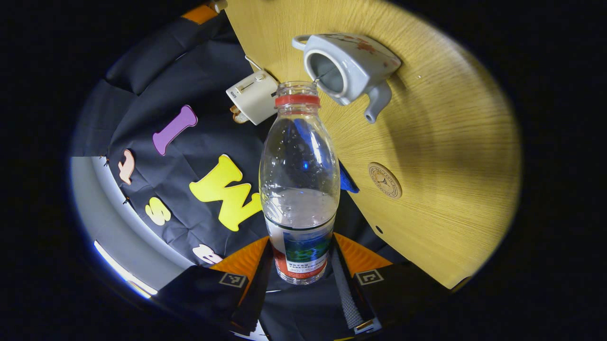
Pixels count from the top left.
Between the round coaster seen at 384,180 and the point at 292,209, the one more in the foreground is the point at 292,209.
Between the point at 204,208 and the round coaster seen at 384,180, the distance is 80.5 cm.
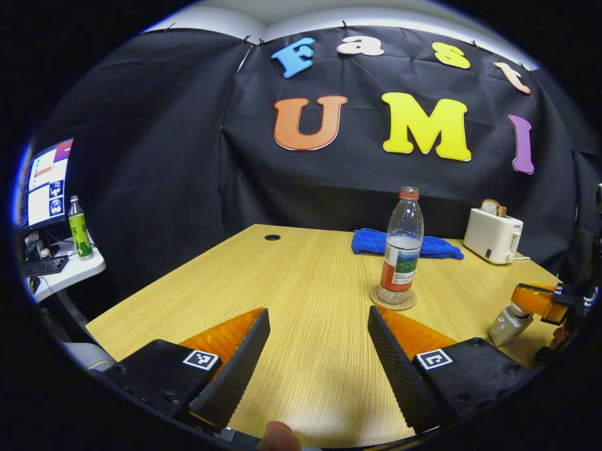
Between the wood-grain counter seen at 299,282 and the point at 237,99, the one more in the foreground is the wood-grain counter seen at 299,282.
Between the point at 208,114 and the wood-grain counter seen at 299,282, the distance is 81.3 cm.
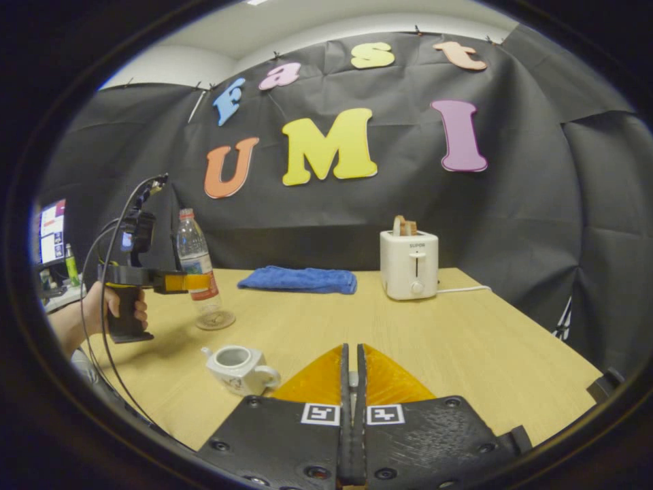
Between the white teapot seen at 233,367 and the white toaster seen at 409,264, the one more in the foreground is the white teapot.
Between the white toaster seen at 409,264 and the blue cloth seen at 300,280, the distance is 32.2 cm.
